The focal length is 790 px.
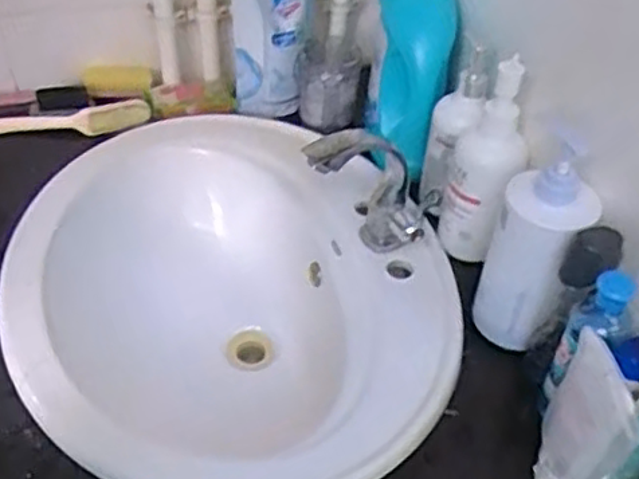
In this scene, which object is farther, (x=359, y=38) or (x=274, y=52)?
(x=359, y=38)

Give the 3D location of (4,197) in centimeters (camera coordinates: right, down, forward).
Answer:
(-35.7, -4.7, 88.7)

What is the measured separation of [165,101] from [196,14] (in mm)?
119

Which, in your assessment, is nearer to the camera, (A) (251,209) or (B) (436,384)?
(B) (436,384)

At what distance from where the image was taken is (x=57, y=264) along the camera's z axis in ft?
2.846

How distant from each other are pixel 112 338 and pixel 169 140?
0.265 metres

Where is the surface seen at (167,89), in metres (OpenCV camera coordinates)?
(-0.199, -0.197, 1.029)

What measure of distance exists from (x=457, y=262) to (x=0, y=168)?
553 mm

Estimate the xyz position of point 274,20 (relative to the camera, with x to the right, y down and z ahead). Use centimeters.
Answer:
(-5.5, -26.9, 97.2)

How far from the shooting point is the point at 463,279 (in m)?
0.830

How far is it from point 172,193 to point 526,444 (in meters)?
0.480

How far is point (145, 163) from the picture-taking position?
3.143 ft

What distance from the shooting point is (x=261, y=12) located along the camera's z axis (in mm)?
971

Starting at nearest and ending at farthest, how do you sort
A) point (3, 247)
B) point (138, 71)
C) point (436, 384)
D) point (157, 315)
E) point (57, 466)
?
point (57, 466)
point (436, 384)
point (3, 247)
point (157, 315)
point (138, 71)

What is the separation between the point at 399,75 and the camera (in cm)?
90.1

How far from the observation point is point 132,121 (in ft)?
3.271

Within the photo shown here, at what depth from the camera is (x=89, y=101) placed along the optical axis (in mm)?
1005

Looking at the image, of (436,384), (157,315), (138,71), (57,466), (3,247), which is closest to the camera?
(57,466)

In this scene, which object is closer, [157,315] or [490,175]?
[490,175]

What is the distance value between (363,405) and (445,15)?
0.438 m

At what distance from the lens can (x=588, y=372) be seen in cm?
58.0

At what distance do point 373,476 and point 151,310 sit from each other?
36.5 cm

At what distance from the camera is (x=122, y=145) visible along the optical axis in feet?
3.197
